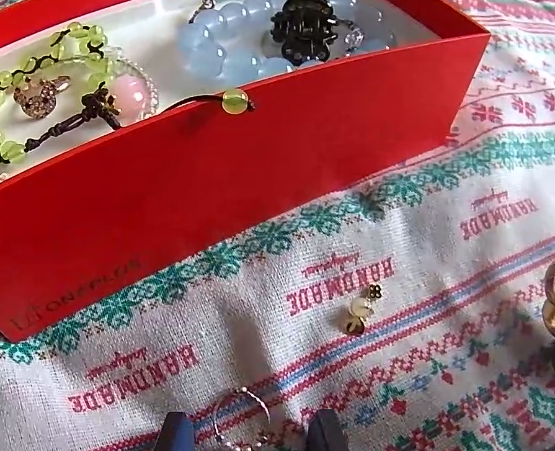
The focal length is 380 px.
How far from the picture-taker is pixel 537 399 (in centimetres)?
12.2

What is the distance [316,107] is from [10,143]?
8.5 centimetres

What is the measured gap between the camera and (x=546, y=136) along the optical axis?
0.194 metres

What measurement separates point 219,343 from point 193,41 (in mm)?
98

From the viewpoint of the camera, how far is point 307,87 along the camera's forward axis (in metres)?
0.112

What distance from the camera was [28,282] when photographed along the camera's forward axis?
0.337 feet

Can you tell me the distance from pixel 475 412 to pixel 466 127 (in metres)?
0.122

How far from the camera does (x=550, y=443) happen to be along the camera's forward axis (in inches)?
4.40

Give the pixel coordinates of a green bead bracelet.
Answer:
(0, 89)

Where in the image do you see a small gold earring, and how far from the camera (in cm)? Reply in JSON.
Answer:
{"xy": [357, 310], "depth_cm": 13.3}

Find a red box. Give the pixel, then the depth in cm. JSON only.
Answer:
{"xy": [192, 206], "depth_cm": 12.0}

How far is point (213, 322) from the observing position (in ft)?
0.406

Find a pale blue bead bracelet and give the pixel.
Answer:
(229, 38)

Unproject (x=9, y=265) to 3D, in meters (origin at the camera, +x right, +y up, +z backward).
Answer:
(-0.064, -0.008, -0.095)

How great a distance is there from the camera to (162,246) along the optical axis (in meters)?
0.126

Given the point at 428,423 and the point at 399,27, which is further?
the point at 399,27

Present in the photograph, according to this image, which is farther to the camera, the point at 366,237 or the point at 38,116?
the point at 366,237

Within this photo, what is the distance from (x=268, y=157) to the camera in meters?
0.124

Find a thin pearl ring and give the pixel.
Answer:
(243, 429)

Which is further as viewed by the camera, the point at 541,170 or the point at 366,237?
the point at 541,170

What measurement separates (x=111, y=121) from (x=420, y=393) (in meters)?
0.115

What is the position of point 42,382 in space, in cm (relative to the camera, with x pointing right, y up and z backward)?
(-6.6, -4.2, -11.0)
